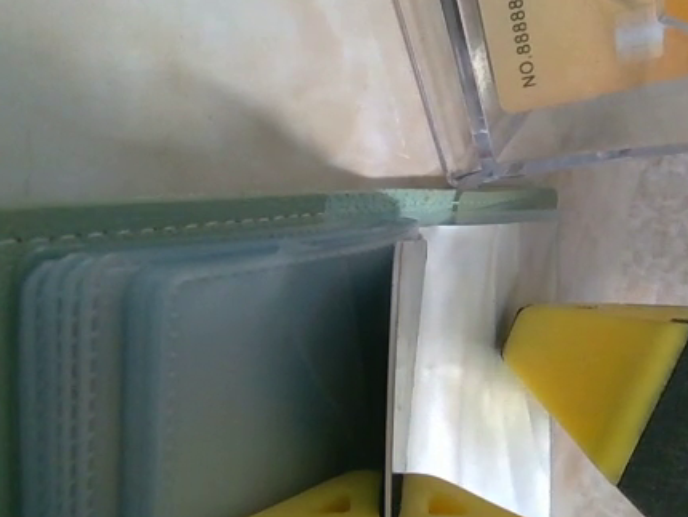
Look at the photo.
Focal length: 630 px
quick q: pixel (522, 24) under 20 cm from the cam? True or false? true
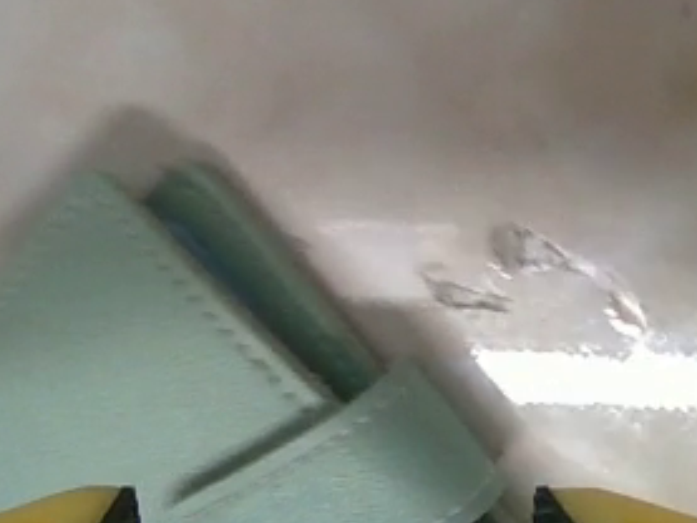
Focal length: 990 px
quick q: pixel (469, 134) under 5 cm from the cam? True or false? false
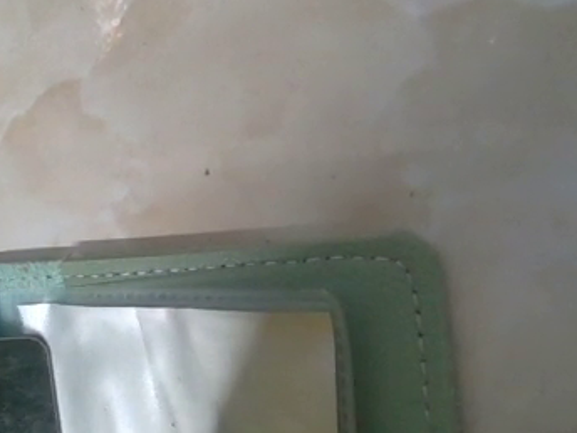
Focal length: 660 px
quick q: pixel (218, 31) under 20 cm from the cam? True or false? true
